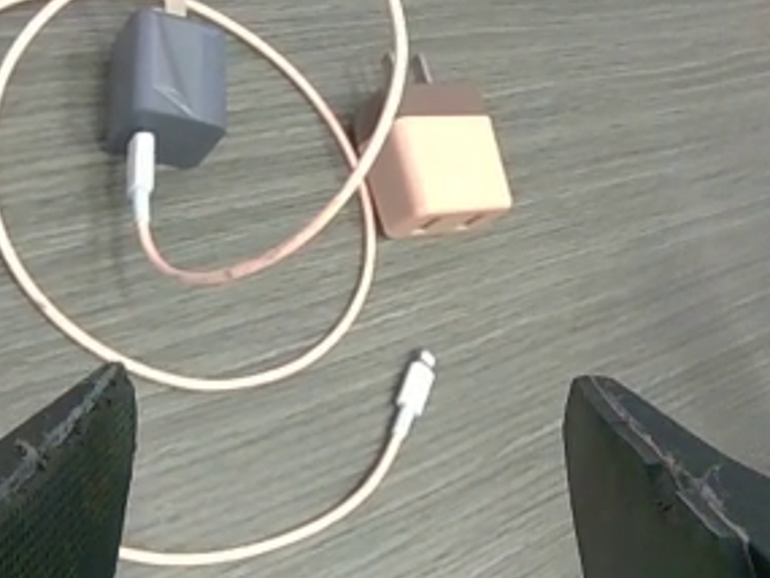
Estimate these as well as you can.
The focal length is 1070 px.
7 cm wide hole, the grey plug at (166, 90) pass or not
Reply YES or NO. YES.
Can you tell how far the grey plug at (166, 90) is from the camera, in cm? Roughly 28.8 cm.
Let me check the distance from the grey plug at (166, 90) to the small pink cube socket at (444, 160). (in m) Roughly 0.092 m.
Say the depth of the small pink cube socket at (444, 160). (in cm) Roughly 33.5 cm.
